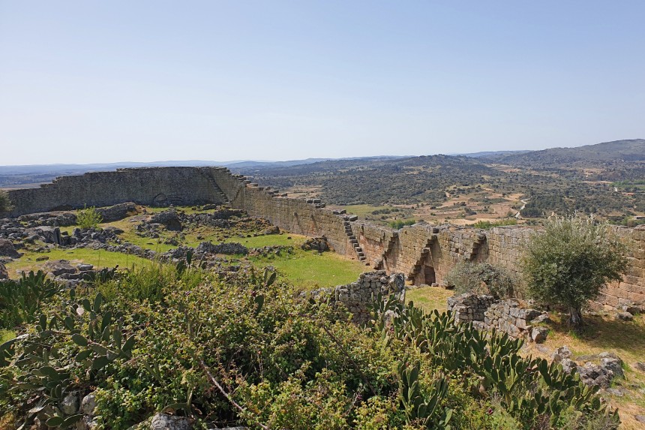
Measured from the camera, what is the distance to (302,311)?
22.1 feet

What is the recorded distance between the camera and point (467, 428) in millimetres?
5047

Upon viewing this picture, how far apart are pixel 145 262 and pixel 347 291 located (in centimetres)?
731

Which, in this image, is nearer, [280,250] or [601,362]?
[601,362]

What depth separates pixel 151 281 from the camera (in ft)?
25.8

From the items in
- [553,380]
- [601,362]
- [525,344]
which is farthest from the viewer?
[525,344]

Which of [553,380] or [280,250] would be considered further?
[280,250]

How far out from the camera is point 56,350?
17.9ft

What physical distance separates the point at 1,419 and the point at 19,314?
10.6 ft

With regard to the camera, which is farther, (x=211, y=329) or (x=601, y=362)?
(x=601, y=362)

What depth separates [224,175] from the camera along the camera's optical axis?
2998 cm

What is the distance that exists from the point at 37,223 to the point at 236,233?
9.72m

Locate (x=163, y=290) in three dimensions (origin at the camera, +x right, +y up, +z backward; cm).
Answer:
(-286, -135, -751)

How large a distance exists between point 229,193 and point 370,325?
2220 cm

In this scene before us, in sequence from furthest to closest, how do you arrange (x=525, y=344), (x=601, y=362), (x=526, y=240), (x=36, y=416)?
(x=526, y=240) > (x=525, y=344) > (x=601, y=362) > (x=36, y=416)

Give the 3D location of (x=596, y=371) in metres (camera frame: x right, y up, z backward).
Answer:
(4.62, -2.63, -7.05)

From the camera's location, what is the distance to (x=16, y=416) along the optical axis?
509 centimetres

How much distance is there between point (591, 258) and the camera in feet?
30.2

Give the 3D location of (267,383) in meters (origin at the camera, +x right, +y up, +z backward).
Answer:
(-0.62, -1.90, -4.71)

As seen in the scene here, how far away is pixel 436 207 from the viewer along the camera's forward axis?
77.4m

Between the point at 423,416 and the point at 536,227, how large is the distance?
28.8ft

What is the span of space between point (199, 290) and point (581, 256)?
807 cm

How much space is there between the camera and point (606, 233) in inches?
381
